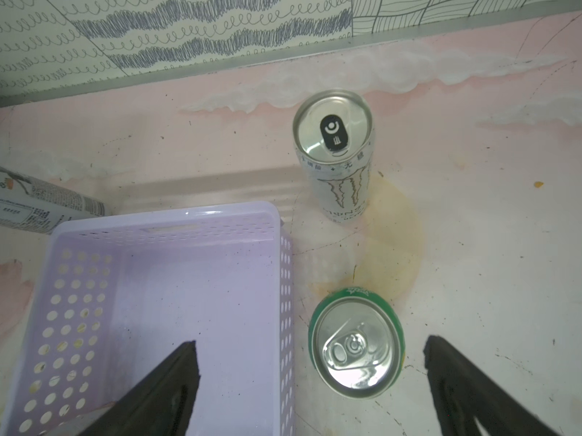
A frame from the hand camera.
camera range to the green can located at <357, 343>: 15 centimetres.
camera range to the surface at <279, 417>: 18 centimetres.
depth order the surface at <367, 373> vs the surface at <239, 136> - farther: The surface at <239, 136>.
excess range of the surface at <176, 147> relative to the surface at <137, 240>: 7 centimetres.
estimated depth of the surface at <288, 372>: 24 centimetres.
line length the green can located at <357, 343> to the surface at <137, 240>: 28 centimetres.
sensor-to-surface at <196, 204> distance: 35 centimetres.
